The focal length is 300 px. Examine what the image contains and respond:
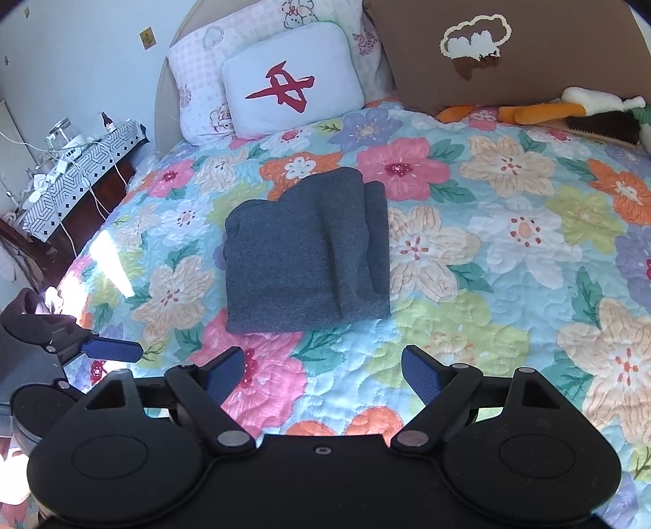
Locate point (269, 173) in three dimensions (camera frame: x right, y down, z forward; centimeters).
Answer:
(-9.9, -20.3, 53.5)

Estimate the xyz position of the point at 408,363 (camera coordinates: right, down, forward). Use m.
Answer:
(0.038, 0.035, 0.127)

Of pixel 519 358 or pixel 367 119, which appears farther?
pixel 367 119

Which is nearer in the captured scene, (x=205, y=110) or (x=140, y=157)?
(x=205, y=110)

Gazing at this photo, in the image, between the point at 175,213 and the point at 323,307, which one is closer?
the point at 323,307

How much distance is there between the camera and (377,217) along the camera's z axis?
376 mm

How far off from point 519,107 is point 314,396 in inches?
23.47

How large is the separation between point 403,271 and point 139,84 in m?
1.332

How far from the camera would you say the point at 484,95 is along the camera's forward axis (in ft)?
1.476

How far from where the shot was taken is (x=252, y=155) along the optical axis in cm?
64.0

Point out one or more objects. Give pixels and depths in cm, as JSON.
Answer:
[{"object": "folded grey garment", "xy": [305, 252], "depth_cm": 35.4}]

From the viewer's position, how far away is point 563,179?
34.2 cm

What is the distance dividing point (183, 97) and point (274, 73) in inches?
14.30

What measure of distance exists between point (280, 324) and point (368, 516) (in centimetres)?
28.0

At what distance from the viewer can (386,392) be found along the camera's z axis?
24.7 centimetres

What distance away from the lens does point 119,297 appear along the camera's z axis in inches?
17.83

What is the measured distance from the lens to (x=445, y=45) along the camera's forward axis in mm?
413

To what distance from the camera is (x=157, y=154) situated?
0.905 m
